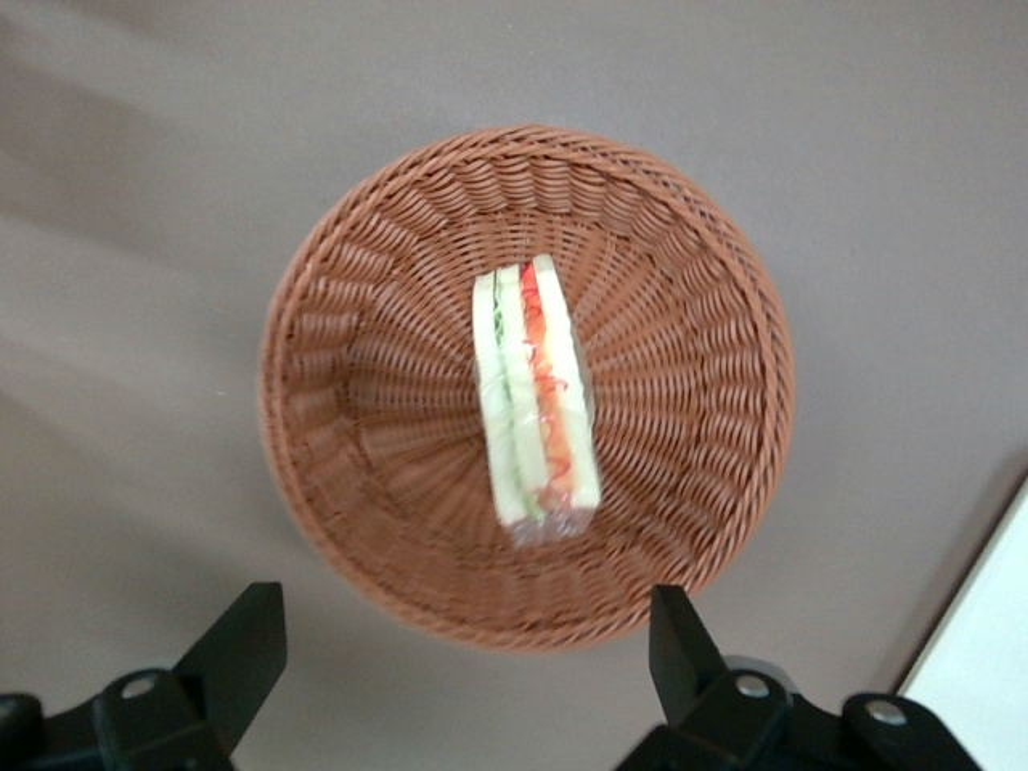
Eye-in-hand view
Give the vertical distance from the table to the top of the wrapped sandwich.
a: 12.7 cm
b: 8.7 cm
a
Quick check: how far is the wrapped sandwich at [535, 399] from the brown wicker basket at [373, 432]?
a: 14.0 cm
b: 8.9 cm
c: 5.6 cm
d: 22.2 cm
a
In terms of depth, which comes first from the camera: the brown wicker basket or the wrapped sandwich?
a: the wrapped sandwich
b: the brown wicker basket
a
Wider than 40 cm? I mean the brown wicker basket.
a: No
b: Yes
a
